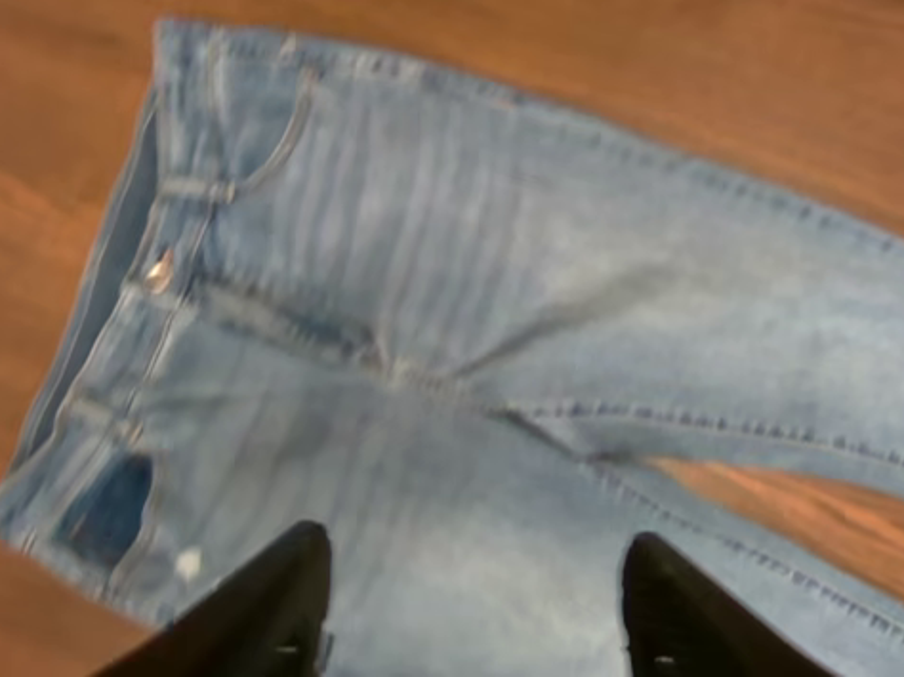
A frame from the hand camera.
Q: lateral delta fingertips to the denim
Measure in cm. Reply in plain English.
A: The side offset from the fingertips to the denim works out to 2.4 centimeters to the left.
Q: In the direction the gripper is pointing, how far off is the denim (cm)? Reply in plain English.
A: The approach-axis offset between the TCP and the denim is 33.1 centimeters.
